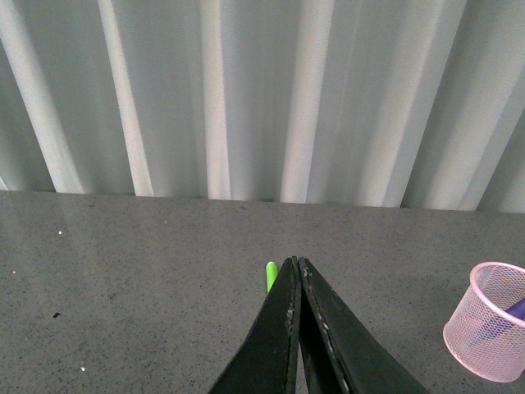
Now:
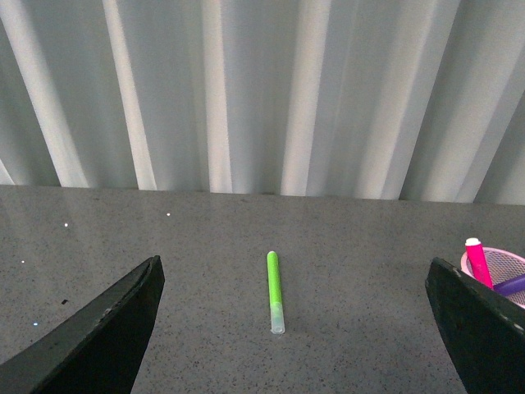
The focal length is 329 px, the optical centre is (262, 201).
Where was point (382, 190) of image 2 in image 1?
[384, 198]
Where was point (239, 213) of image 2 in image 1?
[237, 221]
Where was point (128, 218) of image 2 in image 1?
[124, 226]
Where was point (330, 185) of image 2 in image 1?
[330, 192]
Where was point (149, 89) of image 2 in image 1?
[146, 94]
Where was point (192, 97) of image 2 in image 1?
[190, 102]
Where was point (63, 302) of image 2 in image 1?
[55, 315]
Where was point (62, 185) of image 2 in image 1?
[57, 191]
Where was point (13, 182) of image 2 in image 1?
[7, 188]
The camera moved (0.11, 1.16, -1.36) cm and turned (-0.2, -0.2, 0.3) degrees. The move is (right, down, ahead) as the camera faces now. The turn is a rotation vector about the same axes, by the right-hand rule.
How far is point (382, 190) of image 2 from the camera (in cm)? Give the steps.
Match in image 1: (384, 198)
Lens distortion: small
Corrected for the turn = (384, 198) rotated by (0.2, 0.2, -0.3) degrees = (385, 196)
Disparity in y = 196 - 190 = 6 px, too small to triangulate
Estimated depth ≈ 66.4 cm
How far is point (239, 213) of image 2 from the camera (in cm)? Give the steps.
Match in image 1: (237, 221)
Lens distortion: small
Corrected for the turn = (237, 221) rotated by (0.2, 0.2, -0.3) degrees = (238, 220)
Disparity in y = 220 - 213 = 7 px, too small to triangulate
Estimated depth ≈ 61.0 cm
